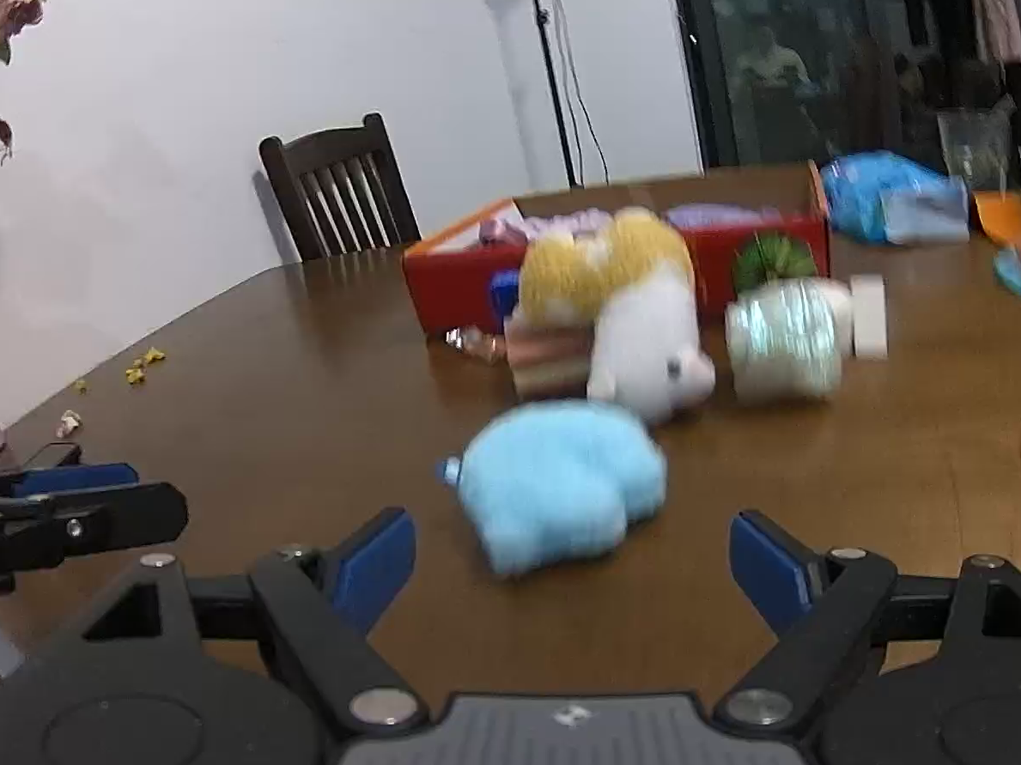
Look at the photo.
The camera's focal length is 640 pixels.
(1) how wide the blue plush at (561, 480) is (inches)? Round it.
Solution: 3
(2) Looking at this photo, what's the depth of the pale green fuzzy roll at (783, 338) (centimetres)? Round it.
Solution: 31
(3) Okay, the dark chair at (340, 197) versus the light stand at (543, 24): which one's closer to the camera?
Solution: dark chair
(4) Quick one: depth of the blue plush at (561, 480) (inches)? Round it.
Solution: 9
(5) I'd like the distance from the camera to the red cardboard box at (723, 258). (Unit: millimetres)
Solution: 412
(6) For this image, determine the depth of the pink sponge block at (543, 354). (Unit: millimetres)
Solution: 367
